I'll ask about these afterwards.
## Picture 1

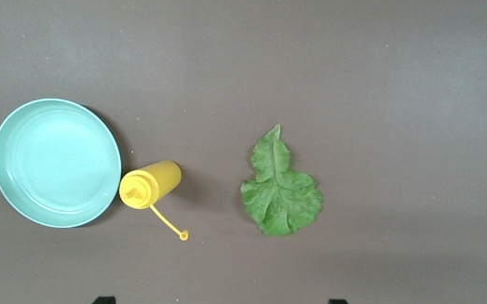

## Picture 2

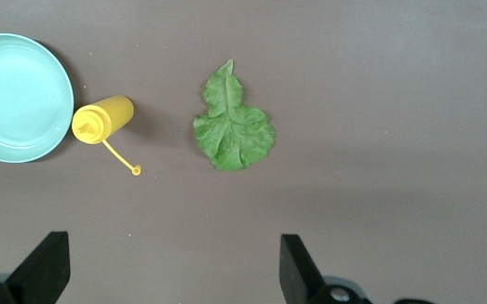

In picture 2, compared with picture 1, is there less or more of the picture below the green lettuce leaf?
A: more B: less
A

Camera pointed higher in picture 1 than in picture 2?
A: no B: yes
B

